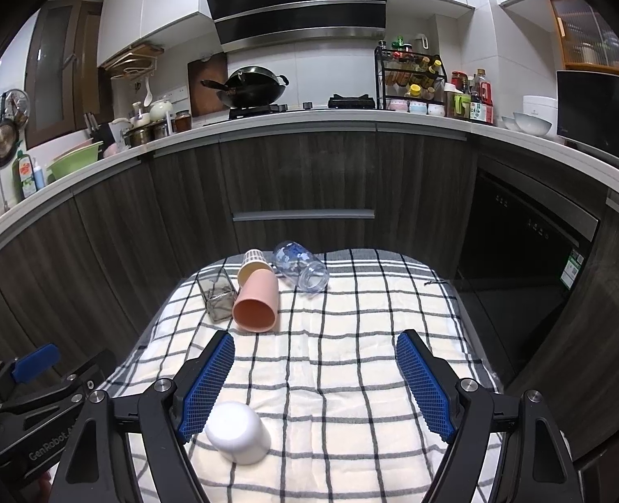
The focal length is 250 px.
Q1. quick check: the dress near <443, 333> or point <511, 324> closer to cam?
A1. No dress in view, so I can't say.

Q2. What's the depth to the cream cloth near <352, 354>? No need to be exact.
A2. 36 cm.

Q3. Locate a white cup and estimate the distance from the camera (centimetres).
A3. <238, 432>, 20 cm

